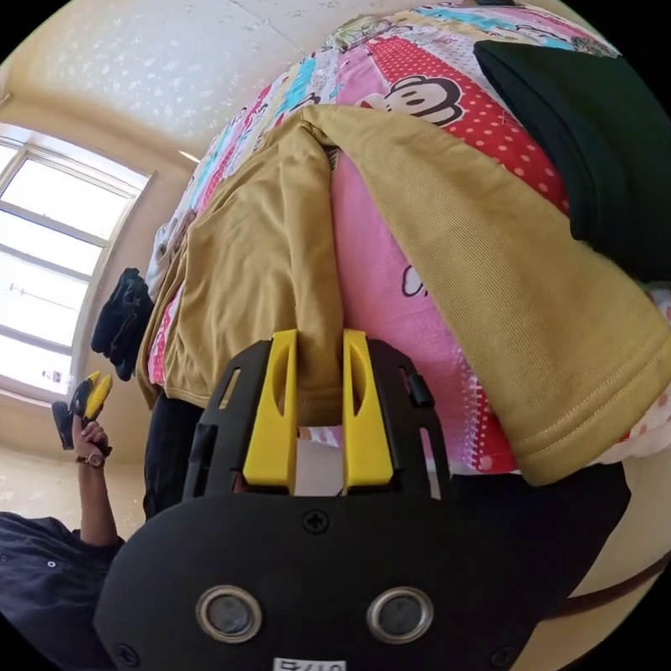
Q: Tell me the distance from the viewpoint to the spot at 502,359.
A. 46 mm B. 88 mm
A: B
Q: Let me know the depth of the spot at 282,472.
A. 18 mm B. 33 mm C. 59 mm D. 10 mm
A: C
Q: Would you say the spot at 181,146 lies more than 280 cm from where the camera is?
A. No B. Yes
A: A
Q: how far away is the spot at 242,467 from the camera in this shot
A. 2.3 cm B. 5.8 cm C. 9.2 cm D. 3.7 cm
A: B
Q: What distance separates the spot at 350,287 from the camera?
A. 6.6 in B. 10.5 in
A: A
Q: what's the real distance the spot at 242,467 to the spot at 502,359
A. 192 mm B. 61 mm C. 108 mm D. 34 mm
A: C
